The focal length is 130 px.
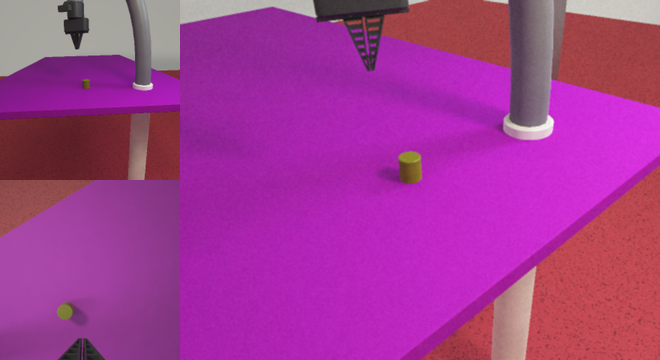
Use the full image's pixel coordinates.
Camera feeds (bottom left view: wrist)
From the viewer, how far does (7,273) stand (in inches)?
12.82

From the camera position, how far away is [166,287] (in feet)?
1.10

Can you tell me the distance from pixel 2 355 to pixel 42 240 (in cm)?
31.6

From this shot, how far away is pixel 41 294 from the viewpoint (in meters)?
0.32

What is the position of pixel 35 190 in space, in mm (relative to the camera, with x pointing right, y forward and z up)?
(-475, 1232, 678)

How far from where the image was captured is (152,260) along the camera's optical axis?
0.34 metres

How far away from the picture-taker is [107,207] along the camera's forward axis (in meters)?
0.35

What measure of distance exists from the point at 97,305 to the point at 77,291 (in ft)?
0.20

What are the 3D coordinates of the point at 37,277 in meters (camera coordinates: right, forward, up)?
(-0.133, 0.327, -0.022)

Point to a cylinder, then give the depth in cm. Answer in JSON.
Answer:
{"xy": [65, 310], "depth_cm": 28.2}

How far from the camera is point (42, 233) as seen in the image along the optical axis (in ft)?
1.11

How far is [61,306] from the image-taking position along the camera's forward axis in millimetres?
282

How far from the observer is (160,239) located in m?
0.35
